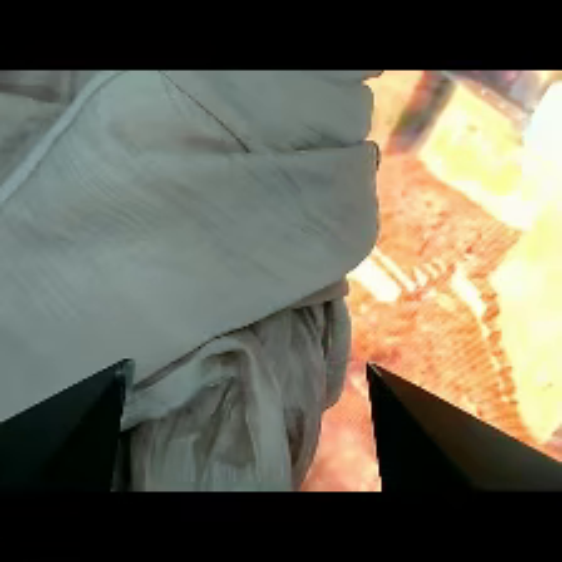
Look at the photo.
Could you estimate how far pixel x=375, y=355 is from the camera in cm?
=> ~27.8 centimeters
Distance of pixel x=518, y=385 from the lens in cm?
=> ~25.5 centimeters
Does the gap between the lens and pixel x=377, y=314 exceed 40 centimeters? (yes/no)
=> No
